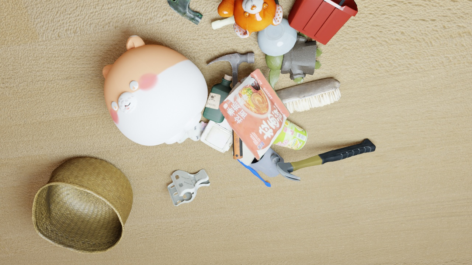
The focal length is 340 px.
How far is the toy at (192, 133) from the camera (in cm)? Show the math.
Edges: (179, 143), (206, 122)
Physical size ≈ 11.0 cm
Size in pixels = √((206 − 179)² + (143 − 122)²) = 34 px
Distance = focal length × physical size / size in pixels = 340 × 11.0 / 34 = 110.0 cm
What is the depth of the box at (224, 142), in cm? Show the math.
Edges: (204, 129), (254, 157)
Physical size ≈ 17.9 cm
Size in pixels = √((254 − 204)² + (157 − 129)²) = 57 px
Distance = focal length × physical size / size in pixels = 340 × 17.9 / 57 = 106.8 cm
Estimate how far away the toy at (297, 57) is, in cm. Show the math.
Edges: (267, 80), (316, 45)
Physical size ≈ 16.4 cm
Size in pixels = √((316 − 267)² + (80 − 45)²) = 60 px
Distance = focal length × physical size / size in pixels = 340 × 16.4 / 60 = 92.9 cm
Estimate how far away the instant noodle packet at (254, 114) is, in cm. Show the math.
Edges: (235, 86), (276, 137)
Physical size ≈ 16.8 cm
Size in pixels = √((276 − 235)² + (137 − 86)²) = 65 px
Distance = focal length × physical size / size in pixels = 340 × 16.8 / 65 = 87.9 cm
